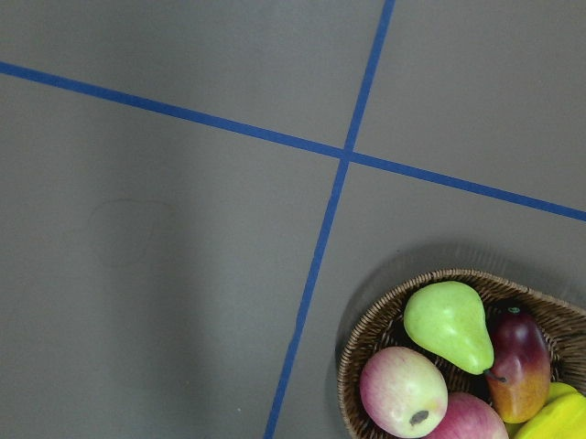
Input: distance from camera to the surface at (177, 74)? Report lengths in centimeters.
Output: 39.6 centimeters
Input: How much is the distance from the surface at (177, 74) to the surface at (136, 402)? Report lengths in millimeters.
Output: 337 millimeters
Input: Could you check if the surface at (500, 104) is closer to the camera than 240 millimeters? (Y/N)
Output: N
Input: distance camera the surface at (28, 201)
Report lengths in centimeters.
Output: 40.1 centimeters
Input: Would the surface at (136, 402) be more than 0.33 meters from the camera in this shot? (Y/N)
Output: Y
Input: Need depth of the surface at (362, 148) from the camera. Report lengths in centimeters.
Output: 42.4 centimeters
